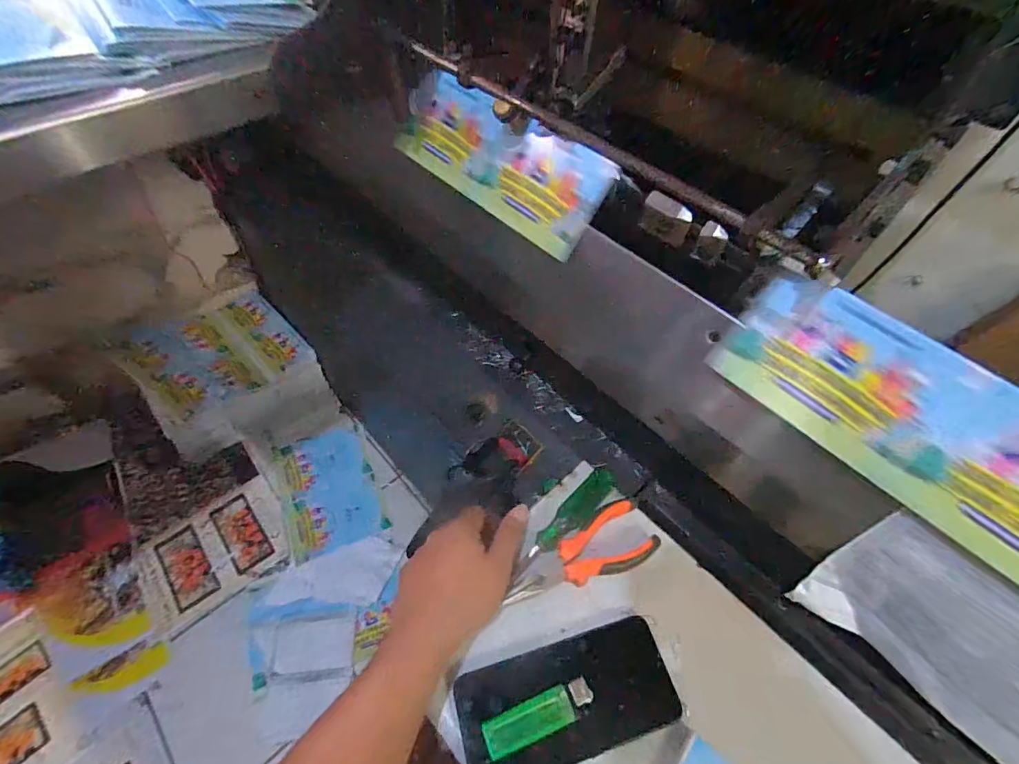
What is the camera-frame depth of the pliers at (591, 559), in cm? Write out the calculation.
Edge pixels: (503, 605), (638, 517)
Physical size across the line of sight ≈ 14.1 cm
Size in pixels = √((638 − 503)² + (605 − 517)²) = 161 px
Focal length ≈ 460 px
Depth = focal length × physical size / size in pixels = 460 × 14.1 / 161 = 40.3 cm
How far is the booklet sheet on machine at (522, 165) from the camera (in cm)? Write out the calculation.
Edge pixels: (410, 99), (593, 216)
Physical size across the line of sight ≈ 25.2 cm
Size in pixels = √((593 − 410)² + (216 − 99)²) = 217 px
Depth = focal length × physical size / size in pixels = 460 × 25.2 / 217 = 53.4 cm
